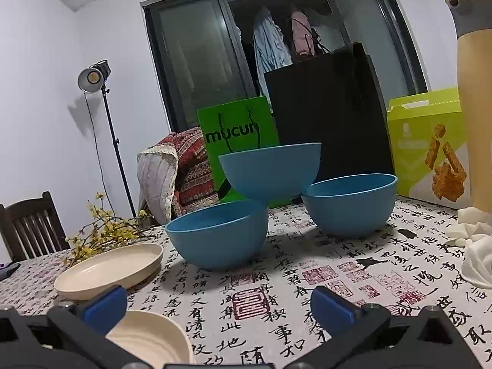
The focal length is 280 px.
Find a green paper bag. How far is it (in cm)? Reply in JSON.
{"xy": [236, 126], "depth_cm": 65.3}
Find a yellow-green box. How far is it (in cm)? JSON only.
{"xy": [426, 126], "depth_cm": 37.1}
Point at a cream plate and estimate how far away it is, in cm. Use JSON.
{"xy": [146, 335], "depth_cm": 24.2}
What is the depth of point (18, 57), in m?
1.11
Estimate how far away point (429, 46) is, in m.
1.76
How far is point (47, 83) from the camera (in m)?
1.44
